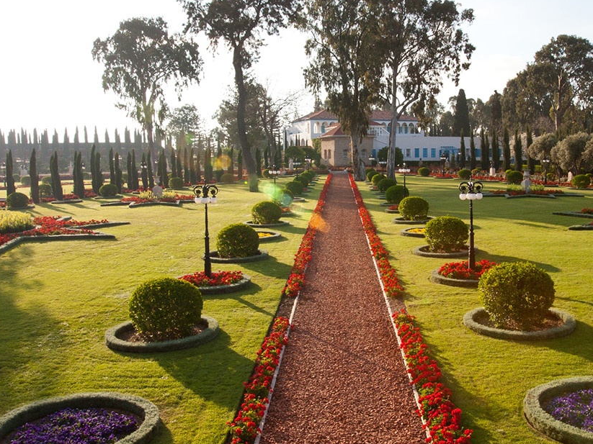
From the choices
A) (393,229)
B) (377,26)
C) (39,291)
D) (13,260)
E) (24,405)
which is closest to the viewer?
(24,405)

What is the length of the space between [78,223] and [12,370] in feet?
61.9

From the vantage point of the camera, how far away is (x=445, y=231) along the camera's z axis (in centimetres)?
1830

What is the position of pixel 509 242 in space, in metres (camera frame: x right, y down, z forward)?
(7.46, 0.72, 21.23)

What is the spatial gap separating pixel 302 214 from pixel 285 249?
40.9 feet

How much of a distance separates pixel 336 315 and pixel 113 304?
4986 millimetres

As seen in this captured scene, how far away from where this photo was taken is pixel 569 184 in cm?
5201

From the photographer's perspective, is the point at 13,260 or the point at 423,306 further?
the point at 13,260

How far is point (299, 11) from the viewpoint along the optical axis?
5572 centimetres

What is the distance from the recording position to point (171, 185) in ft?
198

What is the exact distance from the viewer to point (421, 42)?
52.5m

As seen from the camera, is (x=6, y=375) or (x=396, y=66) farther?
(x=396, y=66)

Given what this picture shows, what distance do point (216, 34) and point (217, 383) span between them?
49776 mm

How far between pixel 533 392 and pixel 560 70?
235 ft

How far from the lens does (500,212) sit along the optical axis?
3132 centimetres

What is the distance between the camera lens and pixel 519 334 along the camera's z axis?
1031 centimetres

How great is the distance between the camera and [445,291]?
14.0m

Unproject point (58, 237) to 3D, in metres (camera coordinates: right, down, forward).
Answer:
(-9.16, 0.69, 24.95)

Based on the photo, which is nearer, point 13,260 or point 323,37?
point 13,260

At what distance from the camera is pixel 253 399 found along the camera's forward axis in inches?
317

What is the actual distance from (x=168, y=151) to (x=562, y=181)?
148 ft

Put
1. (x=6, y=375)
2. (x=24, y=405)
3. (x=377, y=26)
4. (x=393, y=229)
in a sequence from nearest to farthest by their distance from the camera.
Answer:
1. (x=24, y=405)
2. (x=6, y=375)
3. (x=393, y=229)
4. (x=377, y=26)

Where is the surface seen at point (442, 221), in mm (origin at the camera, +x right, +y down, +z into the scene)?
(4424, 3, 18475)
